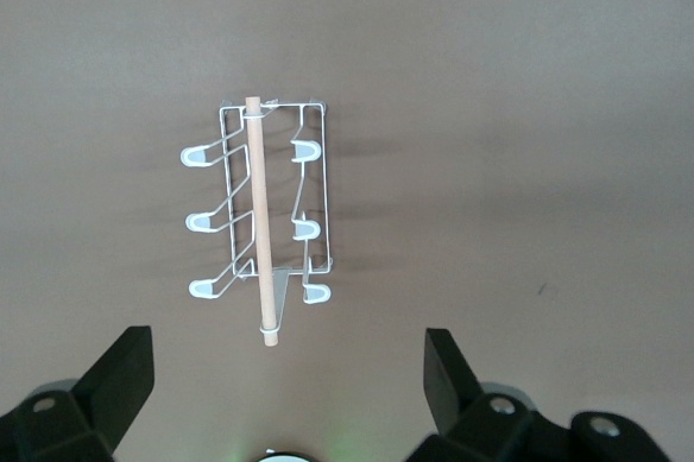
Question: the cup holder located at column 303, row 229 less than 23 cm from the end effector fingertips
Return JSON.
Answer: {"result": false}

